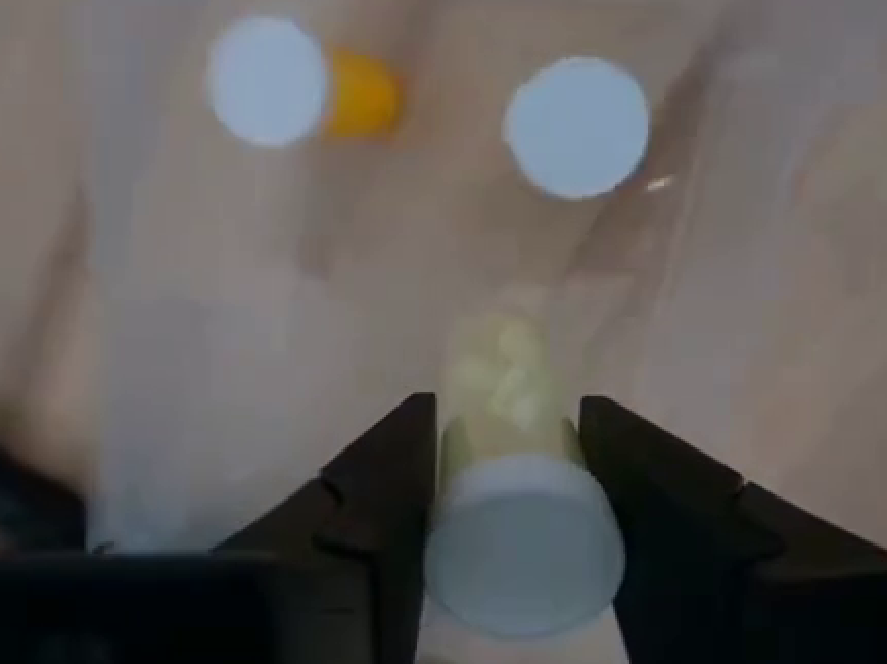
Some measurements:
Operator: how wide would u say the white cap @ column 577, row 125 is
Report lengths in m.
Robot: I'd say 0.027 m.
Operator: In this picture, how far from the camera is the white cap @ column 577, row 125? Report lengths in m.
Robot: It's about 0.128 m away.
